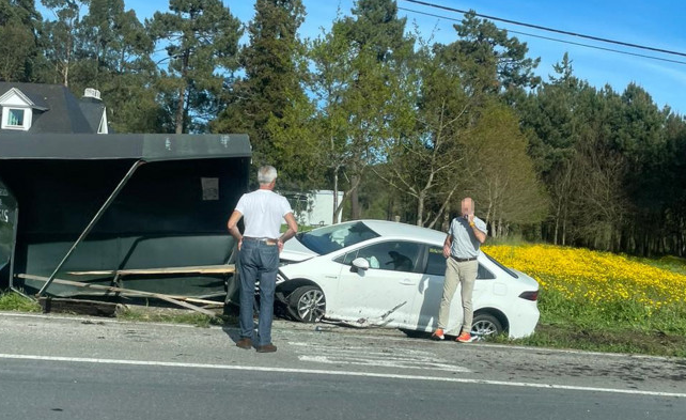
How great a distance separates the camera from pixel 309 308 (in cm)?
997

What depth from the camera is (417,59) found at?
1201 inches

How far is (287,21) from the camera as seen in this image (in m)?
50.8

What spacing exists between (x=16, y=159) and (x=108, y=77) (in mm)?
64486

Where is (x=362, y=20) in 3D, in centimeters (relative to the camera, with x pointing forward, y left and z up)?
(5749, -145, 1389)

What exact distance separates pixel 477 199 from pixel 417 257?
27.2 metres

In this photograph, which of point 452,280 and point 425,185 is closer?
point 452,280

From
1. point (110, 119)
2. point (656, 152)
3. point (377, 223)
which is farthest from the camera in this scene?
point (110, 119)

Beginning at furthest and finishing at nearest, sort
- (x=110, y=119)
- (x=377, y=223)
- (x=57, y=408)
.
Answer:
(x=110, y=119) > (x=377, y=223) > (x=57, y=408)

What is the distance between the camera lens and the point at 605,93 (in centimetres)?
5821

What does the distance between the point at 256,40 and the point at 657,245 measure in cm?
3086

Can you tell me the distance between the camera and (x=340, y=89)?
92.7 feet

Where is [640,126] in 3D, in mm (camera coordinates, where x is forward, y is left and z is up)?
(52017, -19771, 5535)

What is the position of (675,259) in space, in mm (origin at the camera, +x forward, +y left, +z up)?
(48466, -20647, -3051)

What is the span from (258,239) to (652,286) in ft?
44.0

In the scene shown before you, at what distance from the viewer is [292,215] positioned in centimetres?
784

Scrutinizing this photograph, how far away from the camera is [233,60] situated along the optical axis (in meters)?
55.0

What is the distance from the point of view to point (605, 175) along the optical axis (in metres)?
50.4

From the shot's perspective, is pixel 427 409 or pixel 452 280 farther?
pixel 452 280

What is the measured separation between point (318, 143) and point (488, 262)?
18.2 metres

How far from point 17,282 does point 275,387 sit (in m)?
4.99

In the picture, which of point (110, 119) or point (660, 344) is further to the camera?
point (110, 119)

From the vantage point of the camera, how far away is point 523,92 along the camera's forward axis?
182 ft
